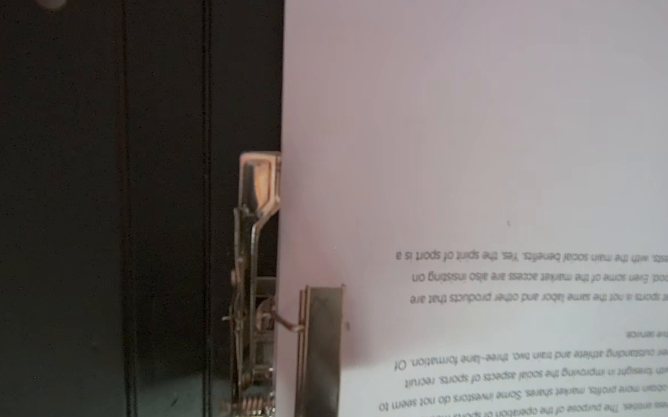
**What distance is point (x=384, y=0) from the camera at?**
Approx. 10.9 centimeters.

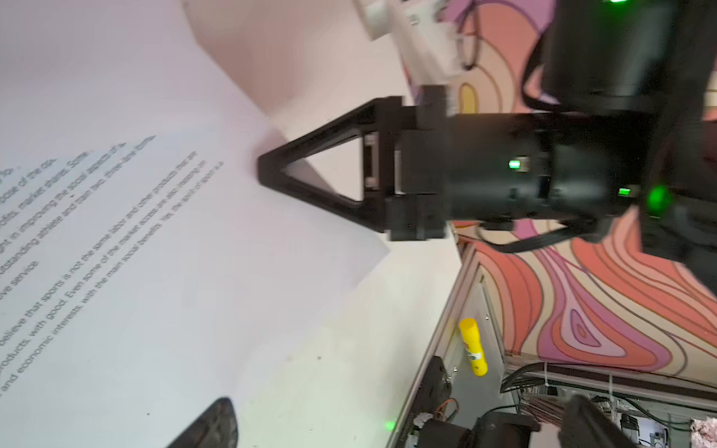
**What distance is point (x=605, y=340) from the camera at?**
Approx. 61.1 centimeters.

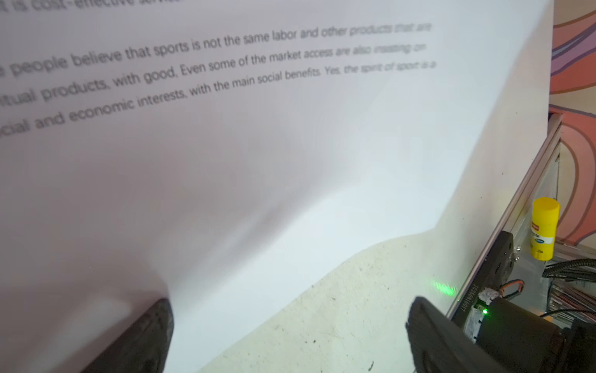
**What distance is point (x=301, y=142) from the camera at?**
Approx. 11.5 centimeters.

